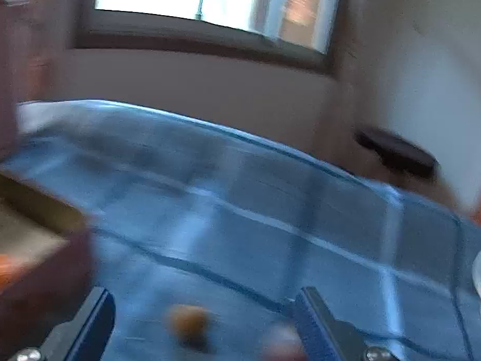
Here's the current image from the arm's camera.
To grasp the tan fruit at 188,322, what opening width is needed, in m? A rough figure will do. 0.03 m
Pick the nearer of the tan fruit at 188,322 and the dark purplish fruit at 285,356. The dark purplish fruit
